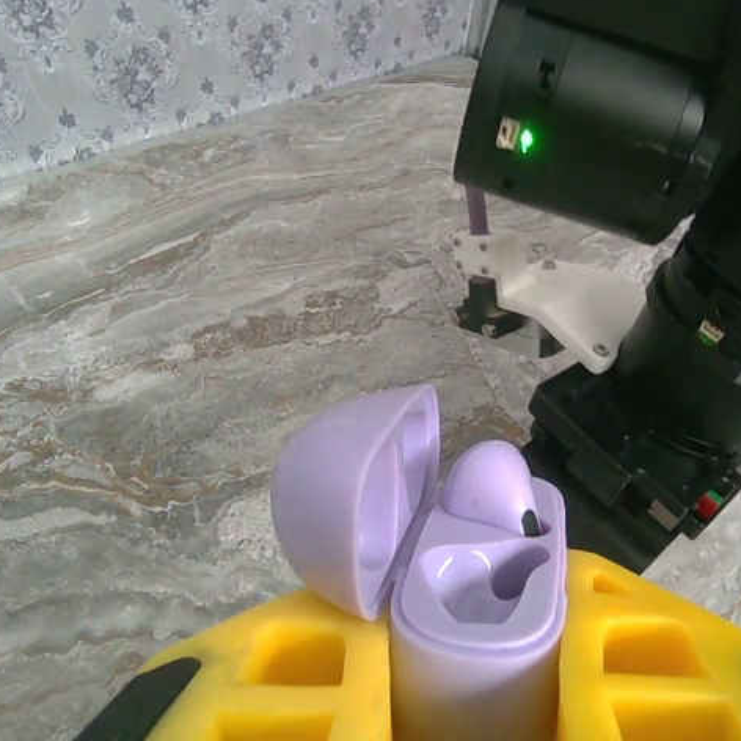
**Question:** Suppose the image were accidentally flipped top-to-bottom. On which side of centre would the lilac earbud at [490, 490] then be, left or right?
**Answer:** right

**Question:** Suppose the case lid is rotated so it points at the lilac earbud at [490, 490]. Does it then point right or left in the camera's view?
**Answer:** right

